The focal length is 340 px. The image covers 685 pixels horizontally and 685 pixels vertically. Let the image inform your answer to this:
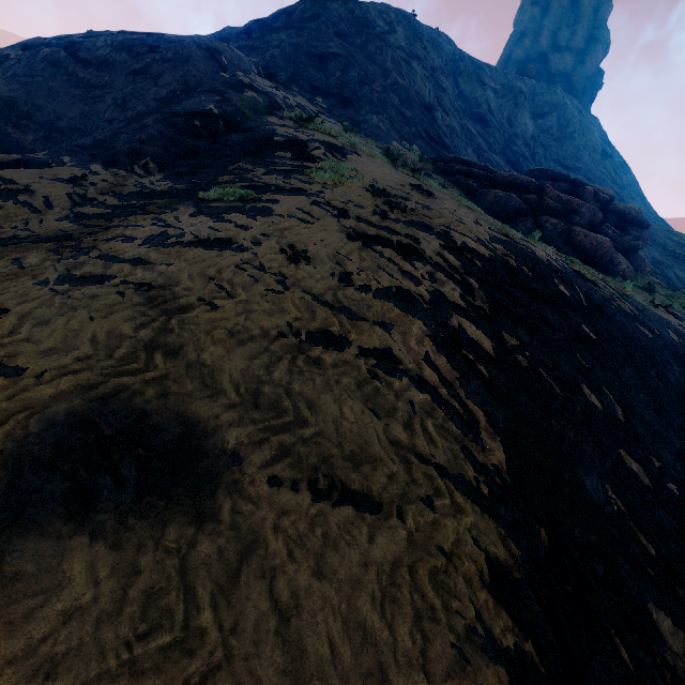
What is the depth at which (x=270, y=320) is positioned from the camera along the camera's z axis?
3832mm

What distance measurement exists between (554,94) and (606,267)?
48873 mm

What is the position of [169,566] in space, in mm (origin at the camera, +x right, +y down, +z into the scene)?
(-926, 1201, 1835)

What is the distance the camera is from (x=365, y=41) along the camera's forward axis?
26.6 meters

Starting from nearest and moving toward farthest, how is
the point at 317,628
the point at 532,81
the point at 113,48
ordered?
the point at 317,628 < the point at 113,48 < the point at 532,81

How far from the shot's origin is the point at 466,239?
7.77m

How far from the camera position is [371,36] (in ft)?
89.2

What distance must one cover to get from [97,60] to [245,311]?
20.1 m

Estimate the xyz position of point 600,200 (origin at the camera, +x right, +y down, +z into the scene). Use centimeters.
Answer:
(1559, -855, 2066)

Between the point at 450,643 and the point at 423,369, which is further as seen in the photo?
the point at 423,369

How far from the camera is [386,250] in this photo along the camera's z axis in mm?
6078

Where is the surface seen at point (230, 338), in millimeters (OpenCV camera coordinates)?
(-1144, -38, 3502)

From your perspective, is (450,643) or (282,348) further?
(282,348)

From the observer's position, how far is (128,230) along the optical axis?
6.00m

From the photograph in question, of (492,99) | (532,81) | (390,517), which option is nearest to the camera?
(390,517)

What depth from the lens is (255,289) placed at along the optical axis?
14.2 ft

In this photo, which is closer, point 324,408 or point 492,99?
point 324,408

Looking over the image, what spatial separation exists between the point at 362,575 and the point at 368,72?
31018 mm

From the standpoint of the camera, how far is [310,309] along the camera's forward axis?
4.22 meters

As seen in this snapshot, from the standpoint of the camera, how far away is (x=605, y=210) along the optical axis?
66.6 feet

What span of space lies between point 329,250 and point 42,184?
7.95 meters

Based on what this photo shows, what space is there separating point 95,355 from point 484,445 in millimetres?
3860

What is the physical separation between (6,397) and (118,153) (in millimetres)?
11308
